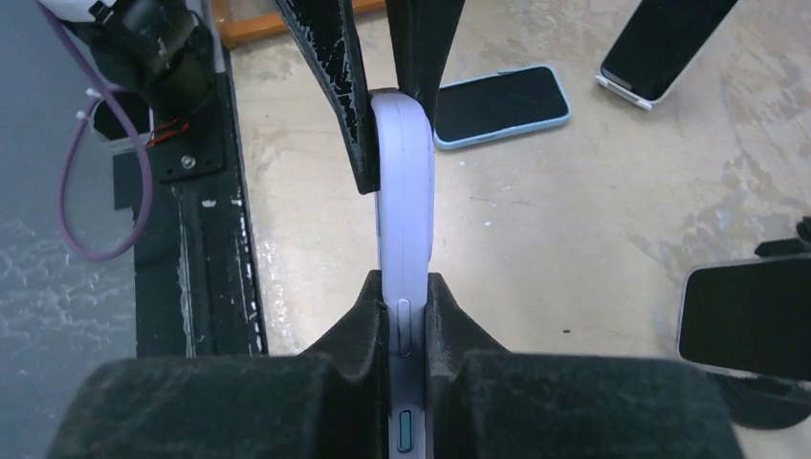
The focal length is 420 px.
Lateral offset direction of the phone at (505, 104) relative to the TCP: left or right?

I'm going with right.

from the fingertips, is the light blue case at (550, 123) under 0.6 m away
(yes/no)

yes

Along the approach vector, what's the offset from the TCP to the phone at (505, 104), in metres?

Around 0.308 m to go.

